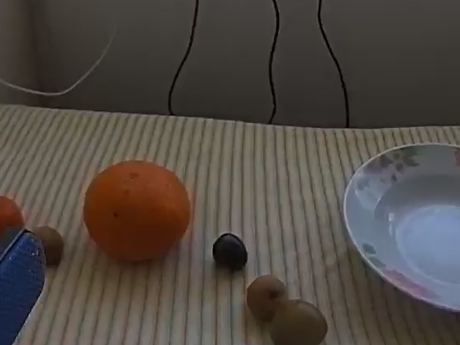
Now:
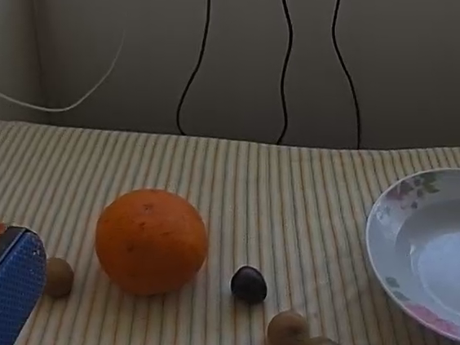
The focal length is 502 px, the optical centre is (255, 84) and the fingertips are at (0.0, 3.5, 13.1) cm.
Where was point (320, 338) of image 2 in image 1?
[297, 300]
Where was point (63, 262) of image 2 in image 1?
[54, 231]
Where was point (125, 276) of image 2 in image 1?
[110, 241]
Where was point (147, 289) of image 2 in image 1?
[132, 254]
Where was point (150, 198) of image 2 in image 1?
[136, 168]
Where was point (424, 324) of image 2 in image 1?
[400, 288]
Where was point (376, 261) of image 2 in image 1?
[353, 229]
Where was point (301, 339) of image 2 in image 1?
[279, 302]
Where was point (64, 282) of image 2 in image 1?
[54, 250]
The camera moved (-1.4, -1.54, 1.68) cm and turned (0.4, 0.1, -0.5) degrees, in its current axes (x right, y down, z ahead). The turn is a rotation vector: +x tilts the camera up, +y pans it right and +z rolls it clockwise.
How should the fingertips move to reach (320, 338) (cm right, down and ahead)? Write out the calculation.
In image 1: (297, 300)
Lens distortion: too large to triangulate
Depth by eye ~ 25.3 cm
Right of the camera ~ 3.6 cm
Down from the camera ~ 14.1 cm
Offset = (right, down, depth) - fingertips = (3.6, 14.1, 25.3) - (0.0, 3.5, 13.1) = (3.6, 10.6, 12.2) cm
Between the fingers? no
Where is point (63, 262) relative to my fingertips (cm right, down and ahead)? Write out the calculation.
In image 1: (54, 231)
Lens distortion: too large to triangulate
Depth by eye ~ 29.8 cm
Right of the camera ~ -12.6 cm
Down from the camera ~ 11.7 cm
Offset = (right, down, depth) - fingertips = (-12.6, 11.7, 29.8) - (0.0, 3.5, 13.1) = (-12.6, 8.2, 16.7) cm
Between the fingers? no
